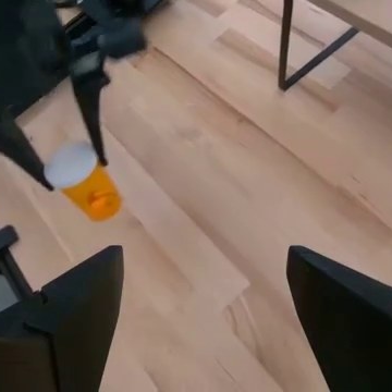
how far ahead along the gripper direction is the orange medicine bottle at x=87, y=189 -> Roughly 19.2 centimetres.
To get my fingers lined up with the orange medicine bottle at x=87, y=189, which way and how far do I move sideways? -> 8.6 centimetres to the left.
